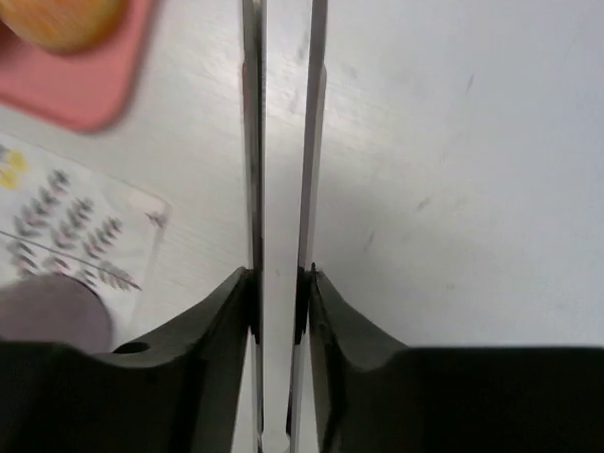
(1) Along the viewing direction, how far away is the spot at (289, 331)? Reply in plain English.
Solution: Depth: 280 millimeters.
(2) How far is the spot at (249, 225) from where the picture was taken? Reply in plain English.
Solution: Around 268 millimeters.
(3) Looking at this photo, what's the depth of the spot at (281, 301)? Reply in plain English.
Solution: 277 millimeters or so.
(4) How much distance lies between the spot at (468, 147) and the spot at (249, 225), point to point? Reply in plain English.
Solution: About 152 millimeters.
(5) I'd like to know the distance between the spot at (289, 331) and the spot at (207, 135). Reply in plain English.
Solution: approx 146 millimeters
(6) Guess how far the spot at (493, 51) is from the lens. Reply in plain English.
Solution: The camera is 243 millimeters from the spot at (493, 51).
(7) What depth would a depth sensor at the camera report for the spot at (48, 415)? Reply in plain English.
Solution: It's 33 millimeters away.
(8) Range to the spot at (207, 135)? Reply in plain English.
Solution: 259 millimeters.
